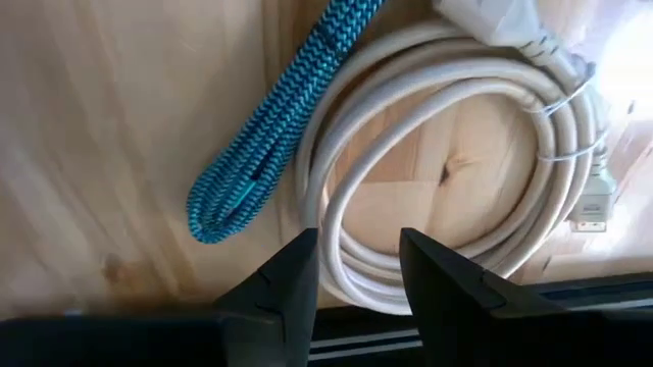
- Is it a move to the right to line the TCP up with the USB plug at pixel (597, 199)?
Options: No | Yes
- Yes
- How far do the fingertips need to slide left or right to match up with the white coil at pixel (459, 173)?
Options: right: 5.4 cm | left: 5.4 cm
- right: 5.4 cm
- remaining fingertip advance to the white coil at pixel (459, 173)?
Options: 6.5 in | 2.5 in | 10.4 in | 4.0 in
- 2.5 in
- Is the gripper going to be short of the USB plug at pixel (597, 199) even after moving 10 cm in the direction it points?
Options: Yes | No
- No
